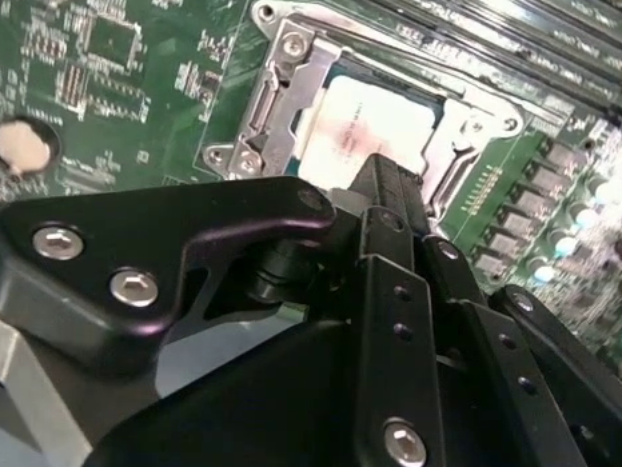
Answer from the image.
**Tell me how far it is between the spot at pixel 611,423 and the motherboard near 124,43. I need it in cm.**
about 18.1 cm

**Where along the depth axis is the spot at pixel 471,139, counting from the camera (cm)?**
about 18.9 cm

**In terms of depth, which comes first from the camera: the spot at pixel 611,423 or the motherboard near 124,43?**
the spot at pixel 611,423

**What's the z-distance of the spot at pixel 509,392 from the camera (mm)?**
about 81 mm

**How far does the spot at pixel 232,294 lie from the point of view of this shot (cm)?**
about 11.2 cm

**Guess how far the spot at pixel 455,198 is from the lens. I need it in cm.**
about 20.7 cm

